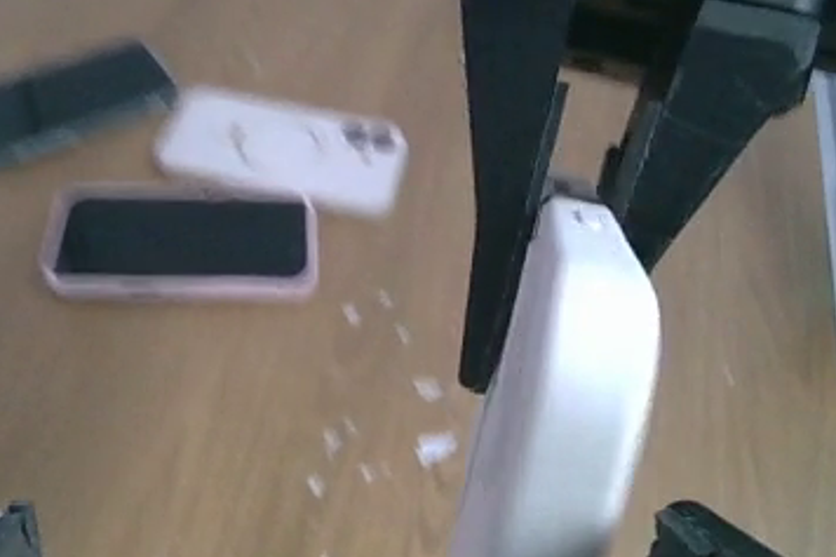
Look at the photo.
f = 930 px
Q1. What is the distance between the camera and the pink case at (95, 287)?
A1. The depth is 513 millimetres.

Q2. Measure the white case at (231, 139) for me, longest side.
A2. Roughly 156 millimetres.

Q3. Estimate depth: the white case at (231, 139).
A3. It's about 592 millimetres away.

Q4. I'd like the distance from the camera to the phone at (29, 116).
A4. Its depth is about 597 millimetres.

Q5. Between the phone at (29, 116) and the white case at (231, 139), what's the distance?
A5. Close to 133 millimetres.

